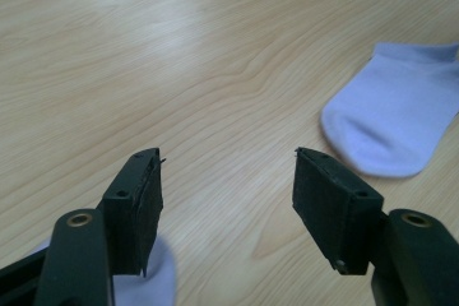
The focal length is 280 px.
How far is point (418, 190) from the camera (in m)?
0.193
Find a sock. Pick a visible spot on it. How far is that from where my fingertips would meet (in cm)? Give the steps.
Where the fingertips would meet: at (222, 171), depth ≈ 11.4 cm
Sock: at (389, 114), depth ≈ 22.6 cm
Ahead = object depth − fingertip depth = 22.6 − 11.4 = 11.2 cm
Right of the fingertips ≈ 14.7 cm
Down from the fingertips ≈ -4.0 cm
Straight-line distance = √(ahead² + right² + down²) = √(11.2² + 14.7² + (-4.0)²) = 18.9 cm
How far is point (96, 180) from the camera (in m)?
0.191
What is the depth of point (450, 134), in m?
0.219
